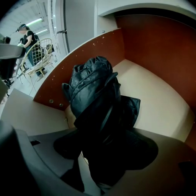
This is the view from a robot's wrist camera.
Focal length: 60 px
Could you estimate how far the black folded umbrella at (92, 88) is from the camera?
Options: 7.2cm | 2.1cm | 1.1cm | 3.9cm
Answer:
7.2cm
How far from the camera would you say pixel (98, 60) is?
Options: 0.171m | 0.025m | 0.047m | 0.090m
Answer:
0.090m
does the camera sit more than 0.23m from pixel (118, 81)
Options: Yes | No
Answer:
No
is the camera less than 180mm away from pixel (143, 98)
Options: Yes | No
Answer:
Yes
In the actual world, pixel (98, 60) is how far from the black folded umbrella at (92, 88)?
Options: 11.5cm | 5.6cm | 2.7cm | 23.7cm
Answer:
5.6cm
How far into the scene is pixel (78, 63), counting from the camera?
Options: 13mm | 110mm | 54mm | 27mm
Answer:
110mm
